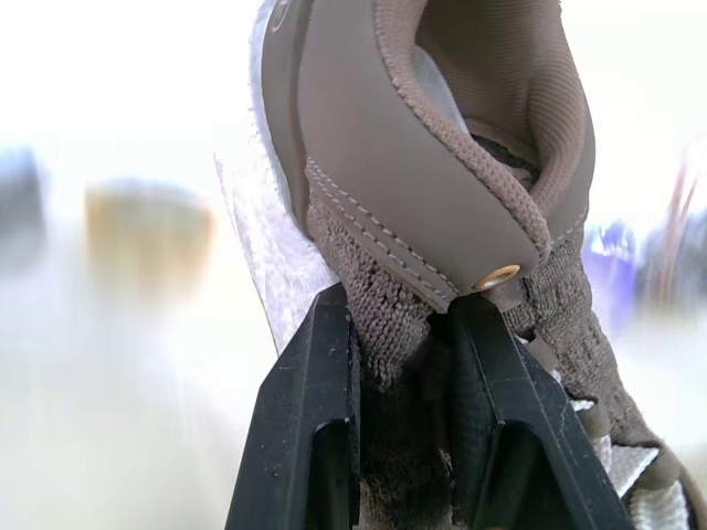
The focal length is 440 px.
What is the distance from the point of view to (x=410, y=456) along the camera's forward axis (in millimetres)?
75

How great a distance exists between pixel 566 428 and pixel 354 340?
3.3cm

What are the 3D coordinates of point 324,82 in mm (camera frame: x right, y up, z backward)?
(-6, 32, -79)

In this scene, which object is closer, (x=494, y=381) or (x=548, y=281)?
(x=494, y=381)

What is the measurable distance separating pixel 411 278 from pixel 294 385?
0.02 m

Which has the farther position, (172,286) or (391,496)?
(172,286)

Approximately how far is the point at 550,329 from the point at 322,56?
0.234ft

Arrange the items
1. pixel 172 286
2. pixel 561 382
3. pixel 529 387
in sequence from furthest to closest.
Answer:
1. pixel 172 286
2. pixel 561 382
3. pixel 529 387

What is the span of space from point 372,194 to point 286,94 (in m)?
0.04

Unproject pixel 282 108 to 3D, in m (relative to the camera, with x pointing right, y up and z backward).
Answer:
(-0.017, 0.034, -0.097)

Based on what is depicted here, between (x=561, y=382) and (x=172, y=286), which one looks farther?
(x=172, y=286)

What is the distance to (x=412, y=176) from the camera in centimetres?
6.6

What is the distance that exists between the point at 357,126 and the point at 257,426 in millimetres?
49

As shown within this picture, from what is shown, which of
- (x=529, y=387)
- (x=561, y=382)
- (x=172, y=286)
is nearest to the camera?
(x=529, y=387)

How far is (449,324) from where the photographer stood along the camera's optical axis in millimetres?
78

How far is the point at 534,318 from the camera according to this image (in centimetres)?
9.0

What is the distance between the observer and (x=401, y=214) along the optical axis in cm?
6.8

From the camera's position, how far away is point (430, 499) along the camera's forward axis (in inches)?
3.01

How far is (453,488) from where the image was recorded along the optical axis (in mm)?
76

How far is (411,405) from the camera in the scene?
0.07 meters

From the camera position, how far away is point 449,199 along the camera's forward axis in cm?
6.5

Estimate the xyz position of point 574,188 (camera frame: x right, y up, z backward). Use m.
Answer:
(0.043, 0.014, -0.085)

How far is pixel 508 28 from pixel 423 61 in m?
0.02
